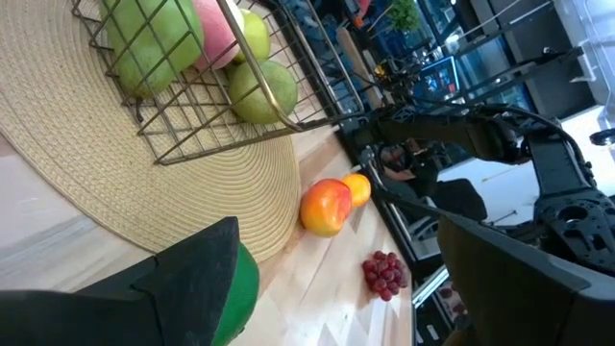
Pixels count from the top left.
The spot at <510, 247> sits 8 centimetres from the camera.
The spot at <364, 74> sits 189 centimetres from the camera.
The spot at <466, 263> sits 9 centimetres from the camera.
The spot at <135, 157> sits 23 centimetres from the camera.
